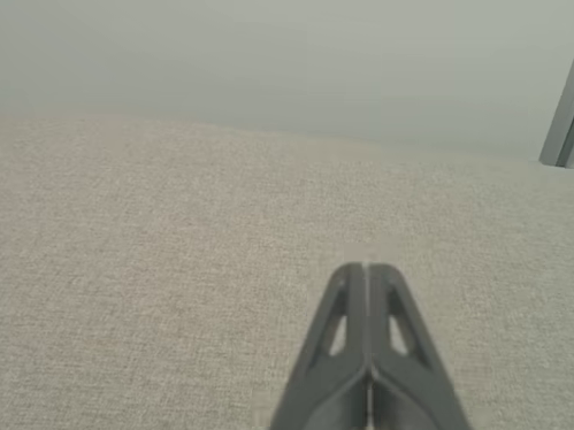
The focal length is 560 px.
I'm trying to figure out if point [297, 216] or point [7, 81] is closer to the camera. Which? point [297, 216]
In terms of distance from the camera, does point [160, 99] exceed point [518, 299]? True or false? true
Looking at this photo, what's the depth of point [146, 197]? 37.9 cm
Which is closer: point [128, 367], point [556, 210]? point [128, 367]
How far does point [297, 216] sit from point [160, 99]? 50.6 cm
